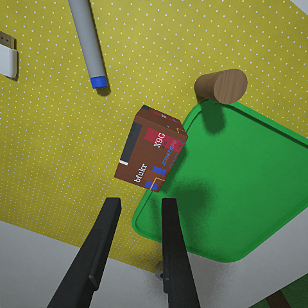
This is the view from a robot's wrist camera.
Please tell me the depth of the box near (151, 149) as seen from the camera.

~13.7 centimetres

I want the depth gap: how far behind the cylinder near (222, 86) is the USB stick near (6, 55)?

~5.3 centimetres

Assess if the tray near (237, 181) is at a larger distance from the camera than the marker near (88, 42).

yes

Find the depth of the spot at (227, 164).

~21.6 centimetres

Work out whether the spot at (224, 143) or the spot at (94, 219) is the more distant one.

the spot at (94, 219)

depth check: the spot at (258, 140) vs the spot at (76, 43), which is farther

the spot at (258, 140)

Tell me if the spot at (258, 275) is farther away than the spot at (11, 40).

yes

